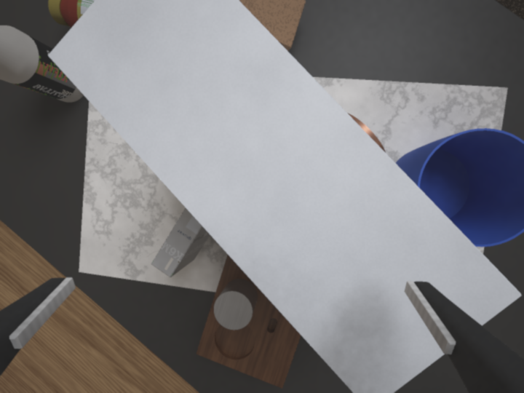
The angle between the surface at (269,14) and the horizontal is 20 degrees.
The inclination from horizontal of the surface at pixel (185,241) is 0 degrees.
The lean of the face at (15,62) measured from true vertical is 28 degrees.
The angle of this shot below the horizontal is 82 degrees.
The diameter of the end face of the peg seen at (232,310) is 0.04 m.
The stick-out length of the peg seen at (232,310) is 0.04 m.
